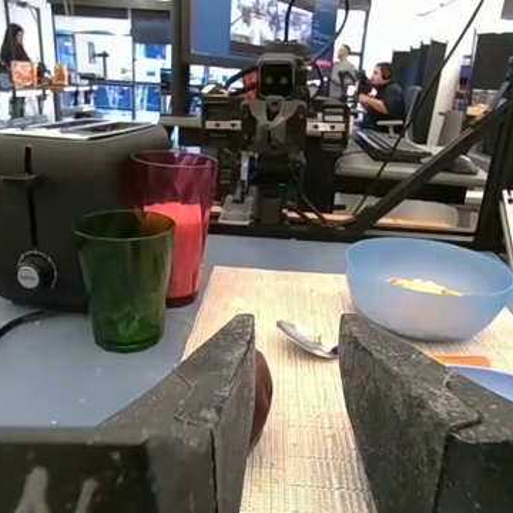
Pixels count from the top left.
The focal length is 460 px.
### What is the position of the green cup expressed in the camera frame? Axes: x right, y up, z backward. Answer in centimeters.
(-11.6, -2.4, -38.6)

